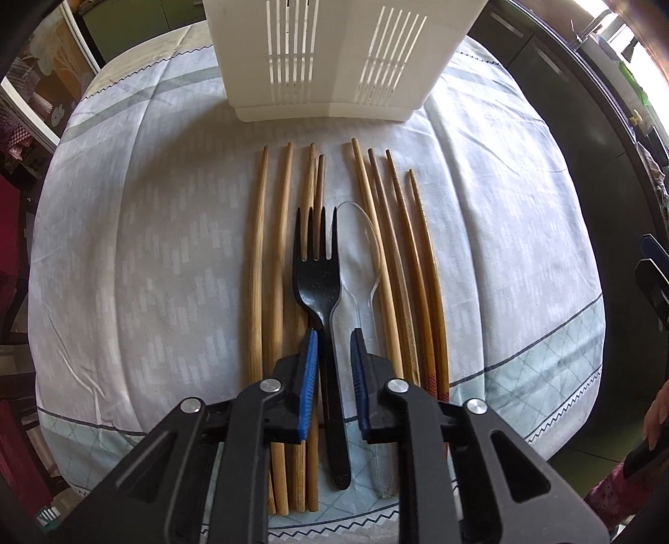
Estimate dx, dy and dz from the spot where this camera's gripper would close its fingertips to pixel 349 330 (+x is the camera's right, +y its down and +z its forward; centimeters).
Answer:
(0.9, -0.5, 0.6)

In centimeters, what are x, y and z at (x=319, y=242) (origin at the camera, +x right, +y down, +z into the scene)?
(-0.7, -1.7, 14.0)

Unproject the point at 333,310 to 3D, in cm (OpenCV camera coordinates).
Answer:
(0.0, 1.8, 13.0)

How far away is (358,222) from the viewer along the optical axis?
0.15 meters

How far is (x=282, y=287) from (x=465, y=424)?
0.10 metres

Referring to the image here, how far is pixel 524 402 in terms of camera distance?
14.1 centimetres

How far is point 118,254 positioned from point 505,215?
278mm

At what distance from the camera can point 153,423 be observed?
0.11 m

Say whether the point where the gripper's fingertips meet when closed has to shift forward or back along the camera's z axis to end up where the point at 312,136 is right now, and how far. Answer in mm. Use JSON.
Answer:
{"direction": "forward", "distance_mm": 22}

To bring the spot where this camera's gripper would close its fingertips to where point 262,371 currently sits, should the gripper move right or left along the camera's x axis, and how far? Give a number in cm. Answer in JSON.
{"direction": "left", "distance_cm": 3.6}

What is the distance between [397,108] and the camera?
0.484ft

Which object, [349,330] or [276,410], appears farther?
[349,330]

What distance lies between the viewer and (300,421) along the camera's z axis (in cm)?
6.7

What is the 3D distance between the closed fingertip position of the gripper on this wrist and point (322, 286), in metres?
0.03

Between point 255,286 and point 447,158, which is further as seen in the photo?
point 447,158

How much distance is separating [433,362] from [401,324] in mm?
31

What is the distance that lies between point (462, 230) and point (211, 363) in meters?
0.17

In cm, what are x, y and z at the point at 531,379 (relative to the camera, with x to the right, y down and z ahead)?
(15.6, 8.3, 14.5)

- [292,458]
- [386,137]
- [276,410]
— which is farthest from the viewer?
[386,137]

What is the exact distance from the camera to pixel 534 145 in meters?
0.19

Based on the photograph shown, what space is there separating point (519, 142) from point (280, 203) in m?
0.24

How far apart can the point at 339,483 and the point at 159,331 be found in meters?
0.14

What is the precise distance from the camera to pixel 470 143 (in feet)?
0.56

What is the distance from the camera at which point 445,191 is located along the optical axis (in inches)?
6.22

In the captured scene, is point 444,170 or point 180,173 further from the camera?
point 444,170

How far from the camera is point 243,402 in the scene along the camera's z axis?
6.8 centimetres

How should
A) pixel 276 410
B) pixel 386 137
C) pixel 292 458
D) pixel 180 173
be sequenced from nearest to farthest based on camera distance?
pixel 276 410 < pixel 292 458 < pixel 180 173 < pixel 386 137
